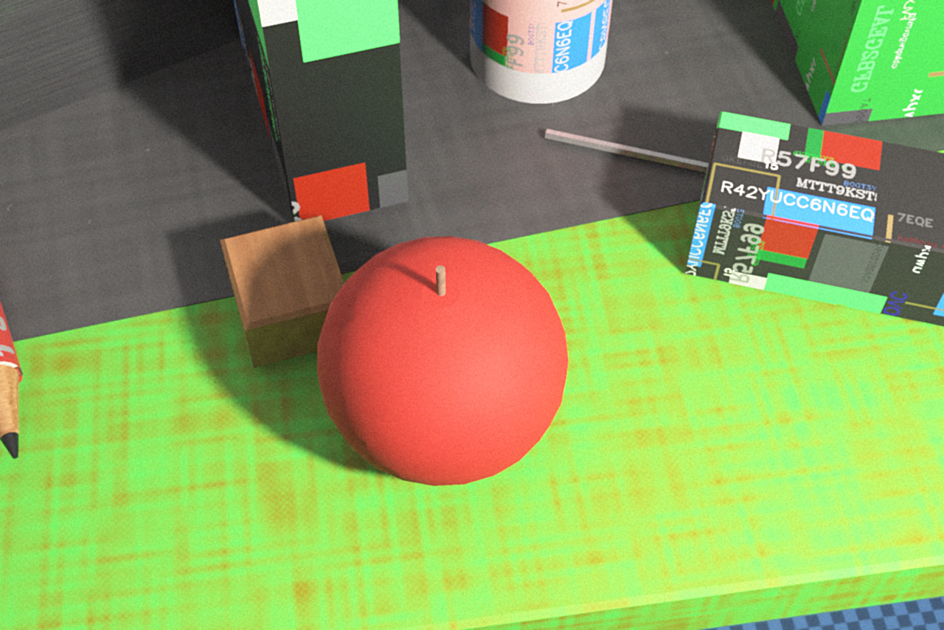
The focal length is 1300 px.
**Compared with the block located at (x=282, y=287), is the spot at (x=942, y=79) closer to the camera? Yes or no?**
no

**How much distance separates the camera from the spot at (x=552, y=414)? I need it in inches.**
14.3 inches, roughly.

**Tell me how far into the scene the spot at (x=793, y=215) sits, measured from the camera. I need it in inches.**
15.8 inches, roughly.

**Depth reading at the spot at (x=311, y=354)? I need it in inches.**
Approximately 16.4 inches.

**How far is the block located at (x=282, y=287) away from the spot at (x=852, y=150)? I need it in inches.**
It's about 7.4 inches.

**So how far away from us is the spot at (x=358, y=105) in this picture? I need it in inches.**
Depth: 16.0 inches.

